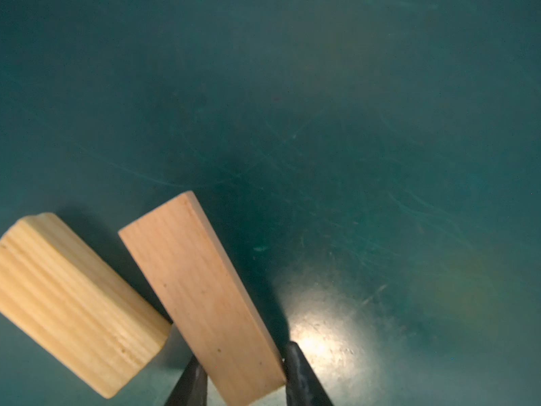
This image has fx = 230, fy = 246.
the pale ribbed block at x=66, y=302 observed depth: 7 cm
range the pale ribbed block at x=66, y=302 to the smooth tan bar at x=202, y=299: 5 cm
pixel x=185, y=28 to pixel x=244, y=184 dist: 5 cm
the smooth tan bar at x=202, y=299 distance from viewpoint: 7 cm
pixel x=410, y=243 depth value: 10 cm
pixel x=33, y=184 camera range: 7 cm
measured distance pixel x=279, y=301 to pixel x=33, y=184: 10 cm
